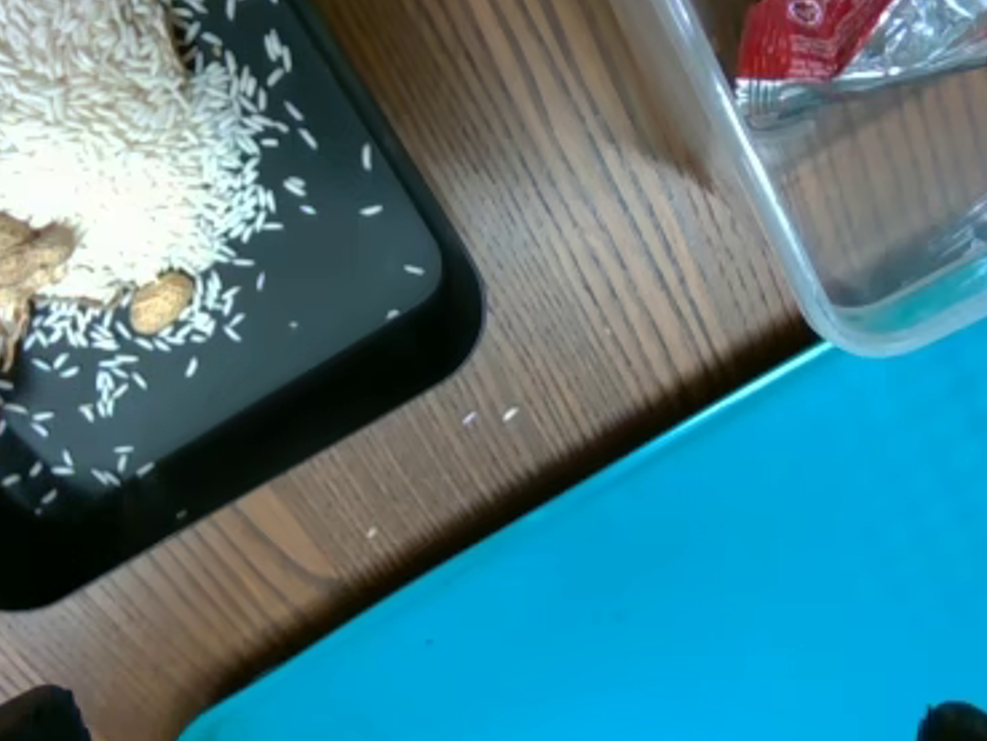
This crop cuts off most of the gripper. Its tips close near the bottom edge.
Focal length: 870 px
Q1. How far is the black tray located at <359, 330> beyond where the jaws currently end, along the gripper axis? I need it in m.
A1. 0.191

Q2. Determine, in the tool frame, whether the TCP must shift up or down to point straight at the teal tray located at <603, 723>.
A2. down

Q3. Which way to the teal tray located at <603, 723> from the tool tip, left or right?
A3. right

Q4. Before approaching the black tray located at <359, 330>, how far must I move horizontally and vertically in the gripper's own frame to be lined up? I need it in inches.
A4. left 1.8 and down 0.9

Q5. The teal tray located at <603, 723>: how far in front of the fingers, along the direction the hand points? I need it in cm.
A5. 20.1

